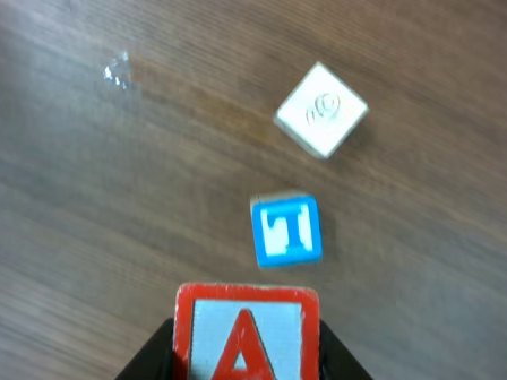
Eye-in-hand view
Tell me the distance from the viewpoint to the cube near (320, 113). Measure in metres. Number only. 0.164
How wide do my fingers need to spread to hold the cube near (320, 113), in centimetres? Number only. 3.1
